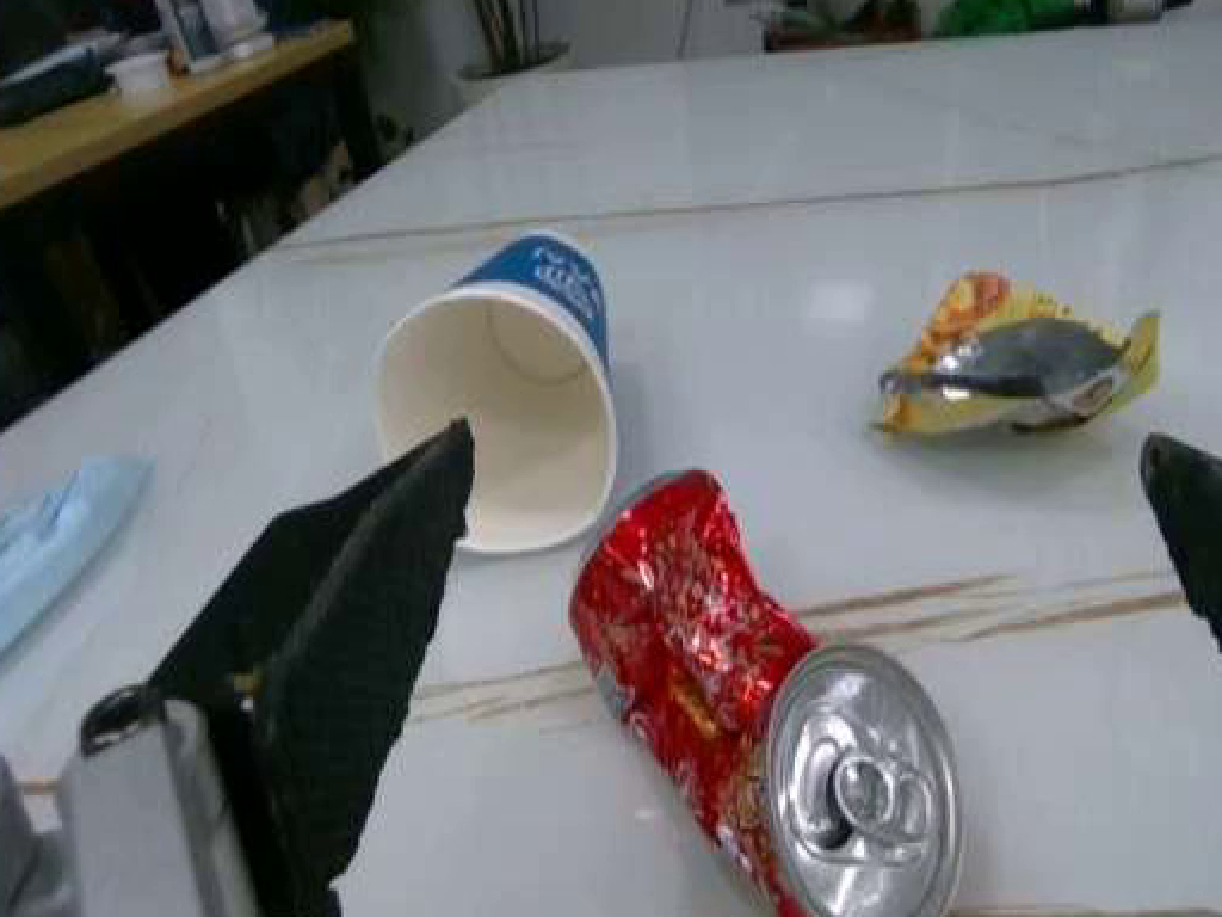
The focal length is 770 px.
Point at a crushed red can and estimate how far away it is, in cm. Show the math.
Location: (807, 753)
Endpoints: (683, 796), (861, 648)
Size in pixels = √((861 - 683)² + (796 - 648)²) = 231 px
Real size ≈ 5.9 cm
Distance from the camera = focal length × real size / size in pixels = 770 × 5.9 / 231 = 19.7 cm
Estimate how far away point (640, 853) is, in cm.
21.4
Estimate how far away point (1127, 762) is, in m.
0.213
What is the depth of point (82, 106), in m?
1.365
